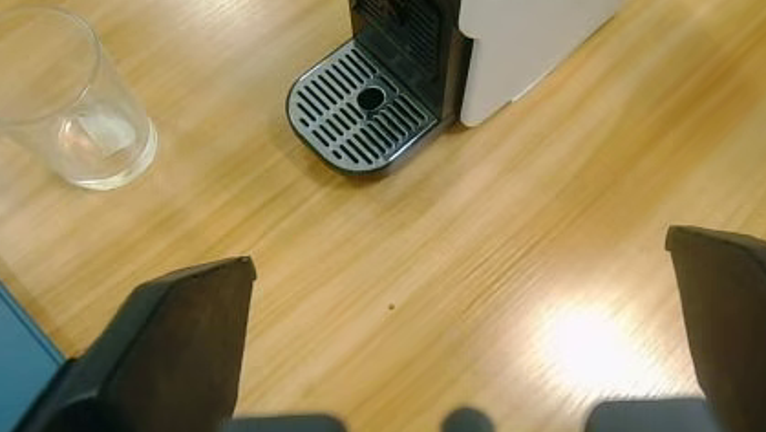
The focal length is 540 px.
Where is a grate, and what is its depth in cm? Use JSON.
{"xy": [351, 112], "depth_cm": 35.7}
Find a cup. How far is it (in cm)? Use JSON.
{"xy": [39, 75], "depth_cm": 32.0}
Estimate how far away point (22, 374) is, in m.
0.317
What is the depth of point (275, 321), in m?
0.342
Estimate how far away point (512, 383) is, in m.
0.348
